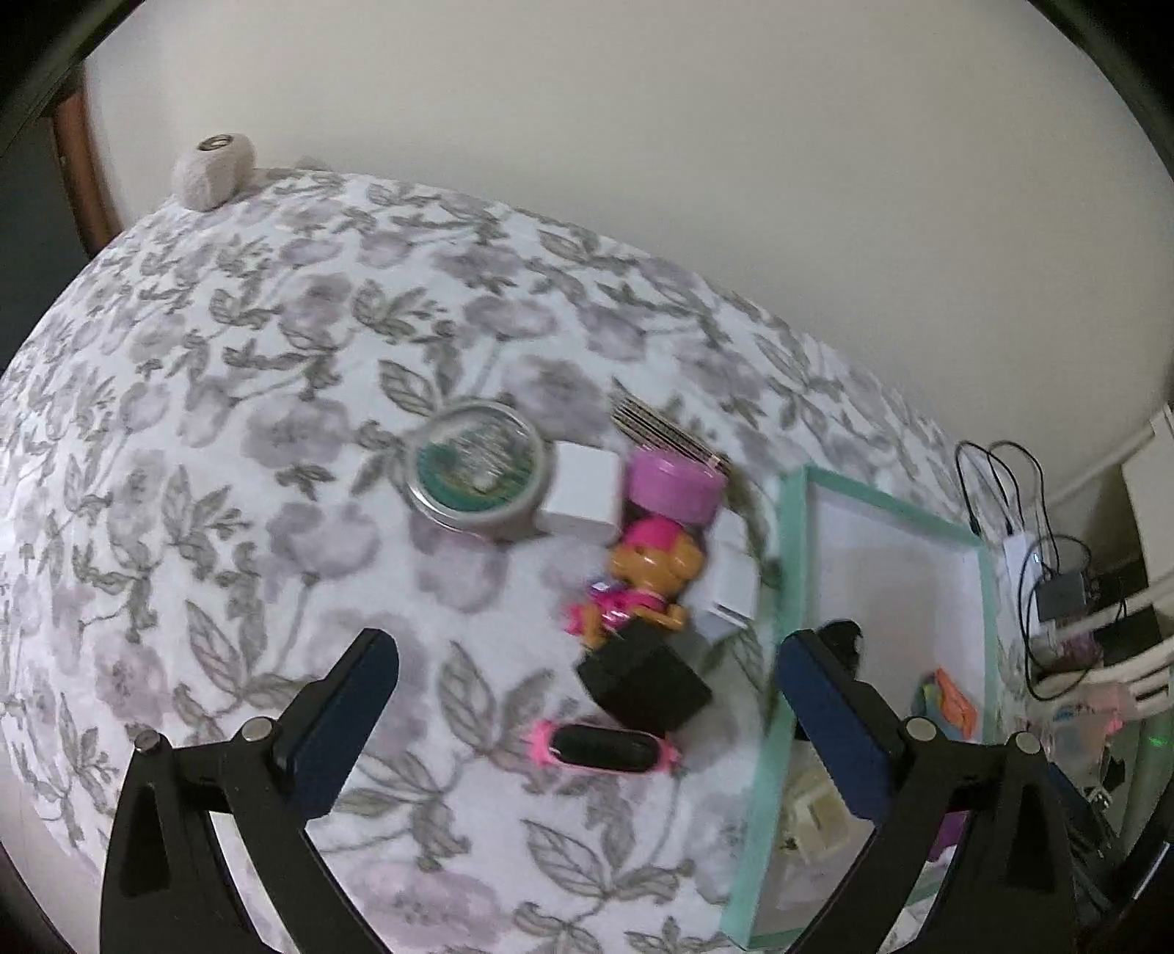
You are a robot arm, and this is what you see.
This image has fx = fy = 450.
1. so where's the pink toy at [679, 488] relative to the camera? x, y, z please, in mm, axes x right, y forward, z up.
(47, 221, 8)
